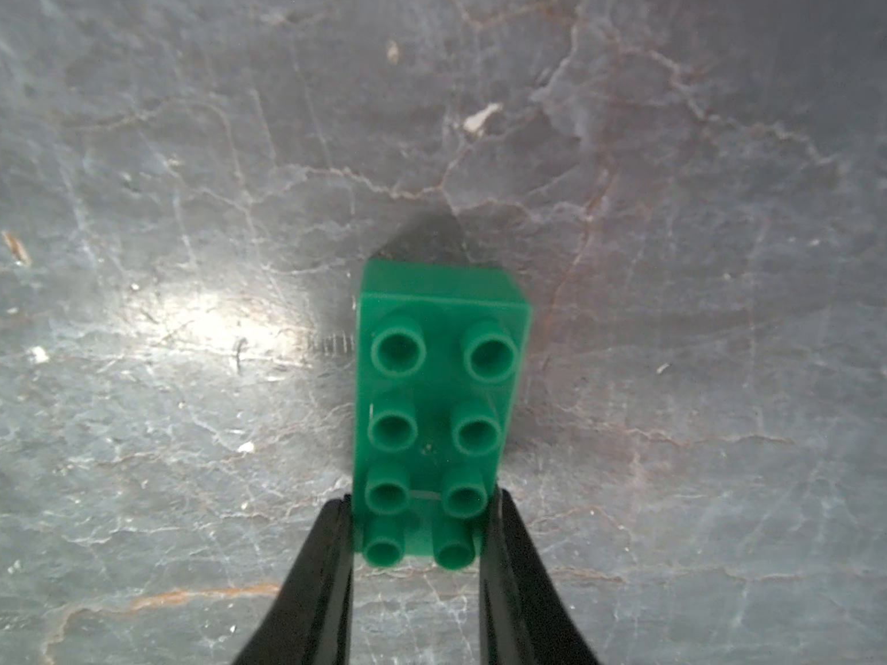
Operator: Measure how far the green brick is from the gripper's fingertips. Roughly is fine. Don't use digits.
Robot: five centimetres
